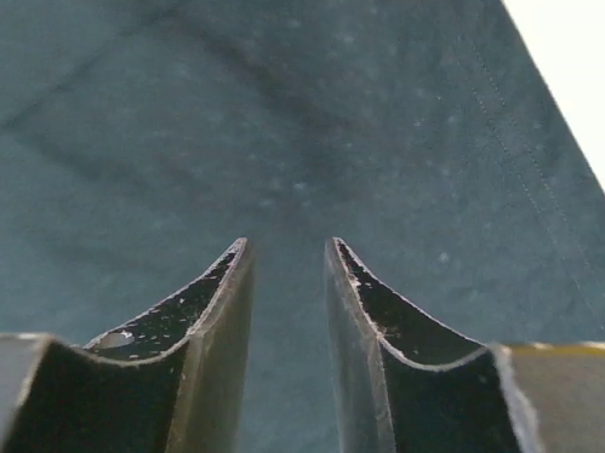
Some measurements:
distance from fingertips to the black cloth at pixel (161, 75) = 0.08 m
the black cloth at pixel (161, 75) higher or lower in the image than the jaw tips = higher
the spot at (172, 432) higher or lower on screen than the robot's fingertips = lower
